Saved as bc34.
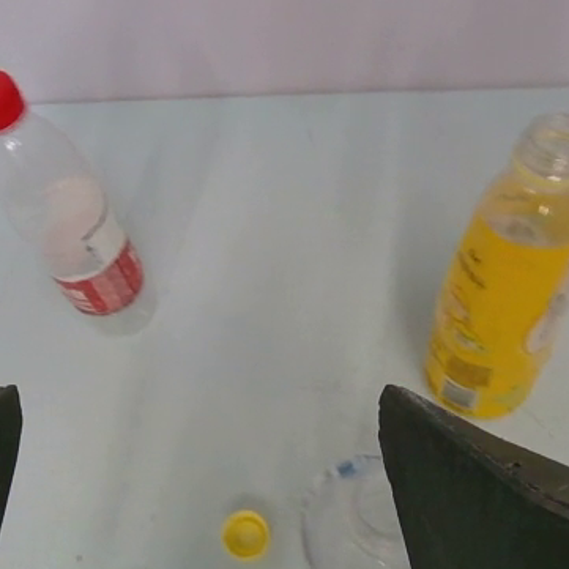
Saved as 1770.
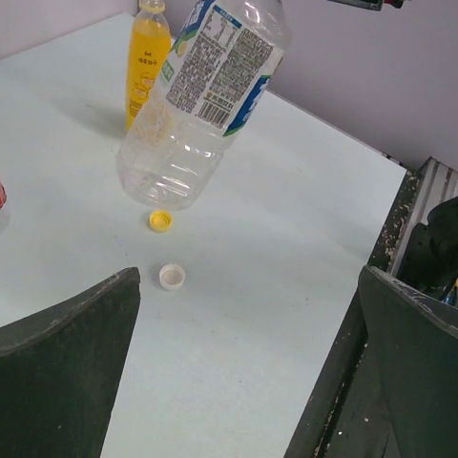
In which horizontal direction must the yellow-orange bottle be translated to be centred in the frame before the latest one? left
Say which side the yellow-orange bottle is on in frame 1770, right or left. left
